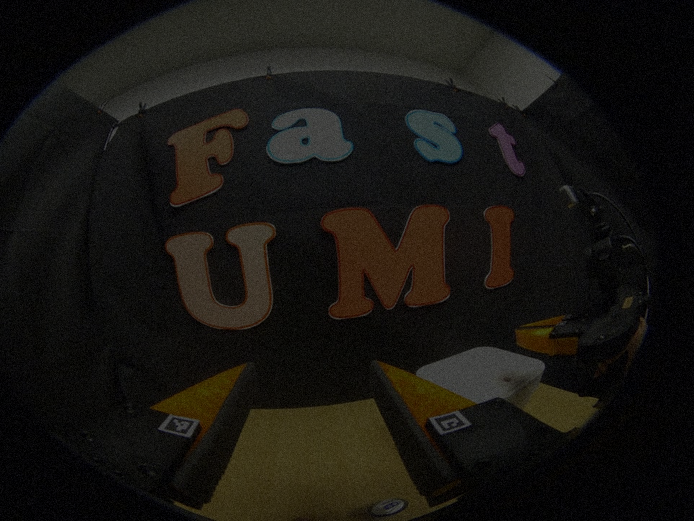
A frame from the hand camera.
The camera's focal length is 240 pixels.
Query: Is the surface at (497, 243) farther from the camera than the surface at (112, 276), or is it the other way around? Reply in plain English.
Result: That would be the surface at (497, 243).
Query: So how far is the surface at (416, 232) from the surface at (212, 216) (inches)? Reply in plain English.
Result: 19.8 inches
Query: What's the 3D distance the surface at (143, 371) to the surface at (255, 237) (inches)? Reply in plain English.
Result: Just about 22.3 inches.
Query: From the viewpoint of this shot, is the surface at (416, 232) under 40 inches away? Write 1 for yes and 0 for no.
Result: 1
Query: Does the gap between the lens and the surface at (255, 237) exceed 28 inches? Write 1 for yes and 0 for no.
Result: 0
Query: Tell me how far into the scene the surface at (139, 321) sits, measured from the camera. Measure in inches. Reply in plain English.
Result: Estimated at 16.5 inches.
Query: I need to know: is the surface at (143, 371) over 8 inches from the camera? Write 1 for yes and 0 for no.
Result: 1
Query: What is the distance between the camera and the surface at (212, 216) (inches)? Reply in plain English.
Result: I'd estimate 19.2 inches.
